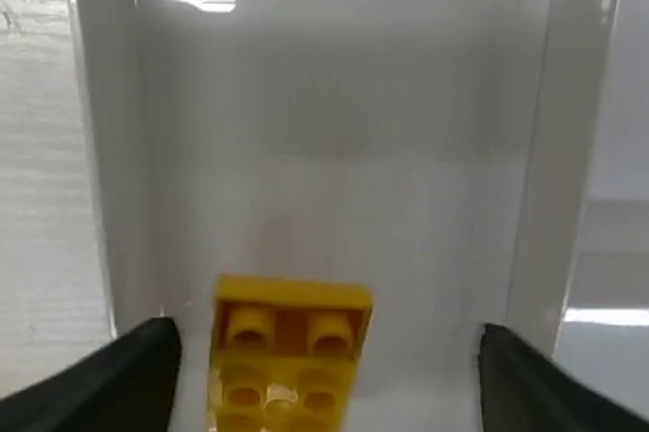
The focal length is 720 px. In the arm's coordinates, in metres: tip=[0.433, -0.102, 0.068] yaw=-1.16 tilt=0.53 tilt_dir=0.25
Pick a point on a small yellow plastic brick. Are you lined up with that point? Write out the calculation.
Small yellow plastic brick: at (289, 383)
Where the gripper would land: (318, 338)
Offset right in the picture ≈ -0.006 m
Offset up in the picture ≈ -0.011 m
Picture right, in the arm's axes = (cos(yaw), sin(yaw)) = (cos(-1.16), sin(-1.16)) = (0.399, -0.917)
Picture up, in the arm's axes = (-sin(yaw), cos(yaw)) = (0.917, 0.399)
Move = offset right · picture right + offset up · picture up = -0.006 · (0.399, -0.917) + (-0.011) · (0.917, 0.399) = (-0.012, 0.001) m
New position = tip + move = (0.433, -0.102) + (-0.012, 0.001) = (0.421, -0.101) m
Distance to move = √((-0.012)² + 0.001²) = 0.012 m
Lined up (within 0.02 m)? 0.012 < 0.02, so yes
